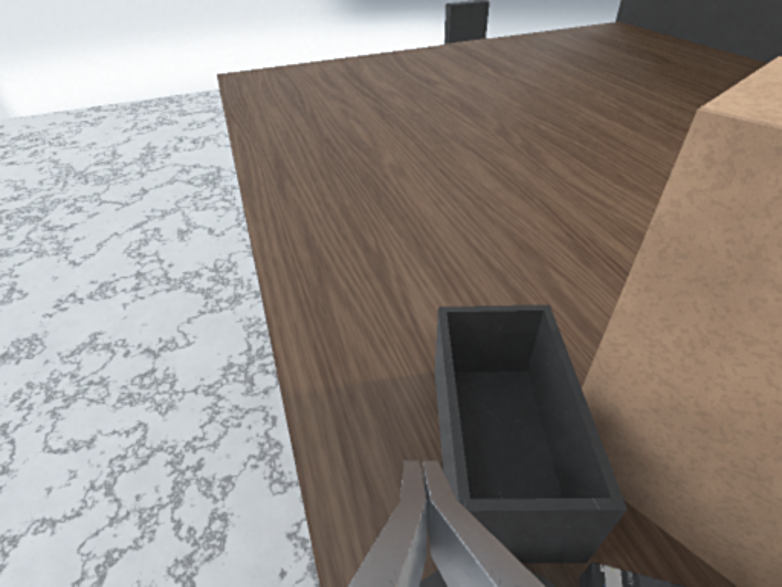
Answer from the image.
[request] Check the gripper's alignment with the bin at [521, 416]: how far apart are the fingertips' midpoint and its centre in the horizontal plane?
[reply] Approximately 4.6 inches
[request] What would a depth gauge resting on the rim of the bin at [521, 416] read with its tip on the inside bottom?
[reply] Approximately 2.7 inches
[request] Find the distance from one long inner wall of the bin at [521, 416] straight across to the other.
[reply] Approximately 2.7 inches
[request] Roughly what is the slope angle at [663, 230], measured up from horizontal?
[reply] Approximately 90°
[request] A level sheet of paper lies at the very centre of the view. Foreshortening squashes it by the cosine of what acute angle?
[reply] Approximately 48°
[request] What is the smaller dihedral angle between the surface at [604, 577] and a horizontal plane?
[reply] Approximately 0°
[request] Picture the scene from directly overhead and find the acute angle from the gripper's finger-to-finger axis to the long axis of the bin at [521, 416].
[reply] Approximately 89°
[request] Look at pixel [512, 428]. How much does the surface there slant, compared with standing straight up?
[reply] Approximately 90°
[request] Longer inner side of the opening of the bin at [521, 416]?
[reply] Approximately 5.2 inches
